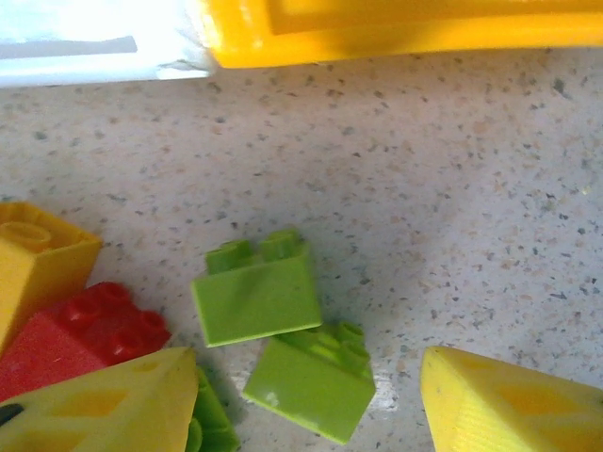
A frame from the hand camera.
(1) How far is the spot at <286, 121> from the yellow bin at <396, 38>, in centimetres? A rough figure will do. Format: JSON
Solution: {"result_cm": 5}
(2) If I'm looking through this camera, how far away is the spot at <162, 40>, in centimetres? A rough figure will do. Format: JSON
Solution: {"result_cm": 9}
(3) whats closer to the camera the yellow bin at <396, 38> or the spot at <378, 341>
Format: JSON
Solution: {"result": "yellow bin at <396, 38>"}
